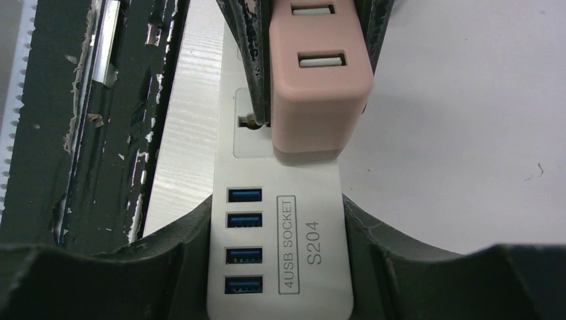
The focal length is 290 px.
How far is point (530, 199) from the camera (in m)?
0.229
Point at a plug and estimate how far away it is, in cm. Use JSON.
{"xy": [321, 66], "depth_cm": 7.6}
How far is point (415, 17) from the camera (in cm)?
23.1
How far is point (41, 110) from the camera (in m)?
0.238
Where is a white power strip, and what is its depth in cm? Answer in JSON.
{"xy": [279, 279], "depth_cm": 9.7}
